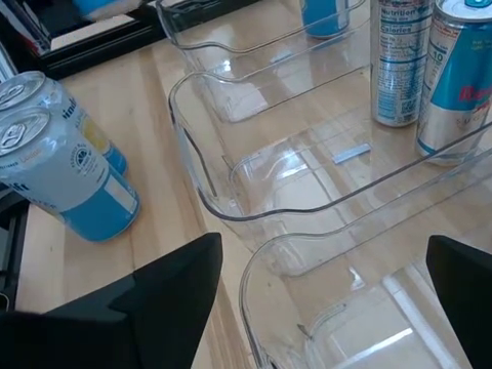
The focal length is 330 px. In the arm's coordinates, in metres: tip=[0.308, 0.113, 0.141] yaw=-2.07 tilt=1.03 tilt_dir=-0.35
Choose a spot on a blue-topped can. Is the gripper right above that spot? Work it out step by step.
Blue-topped can: pixel (474, 24)
Going straight down, the gripper lands at: (365, 342)
Gap right in the picture ≈ 0.095 m
Gap up in the picture ≈ 0.148 m
Picture right, in the arm's axes = (cos(yaw), sin(yaw)) = (cos(-2.07), sin(-2.07)) = (-0.479, -0.878)
Picture up, in the arm's axes = (-sin(yaw), cos(yaw)) = (0.878, -0.479)
Move = gap right * picture right + gap up * picture up = 0.095 * (-0.479, -0.878) + 0.148 * (0.878, -0.479) = (0.084, -0.154) m
Target = tip + move = (0.308, 0.113) + (0.084, -0.154) = (0.392, -0.041) m
Length of the move = sqrt(0.084^2 + (-0.154)^2) = 0.175 m
Lined up (within 0.02 m)? 0.175 >= 0.02, so no
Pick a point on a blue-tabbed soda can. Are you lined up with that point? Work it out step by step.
Blue-tabbed soda can: pixel (41, 158)
Going straight down, the gripper lands at: (365, 342)
Gap right in the picture ≈ -0.215 m
Gap up in the picture ≈ 0.112 m
Picture right, in the arm's axes = (cos(yaw), sin(yaw)) = (cos(-2.07), sin(-2.07)) = (-0.479, -0.878)
Picture up, in the arm's axes = (-sin(yaw), cos(yaw)) = (0.878, -0.479)
Move = gap right * picture right + gap up * picture up = -0.215 * (-0.479, -0.878) + 0.112 * (0.878, -0.479) = (0.201, 0.135) m
Target = tip + move = (0.308, 0.113) + (0.201, 0.135) = (0.509, 0.248) m
Length of the move = sqrt(0.201^2 + 0.135^2) = 0.242 m
Lined up (within 0.02 m)? 0.242 >= 0.02, so no
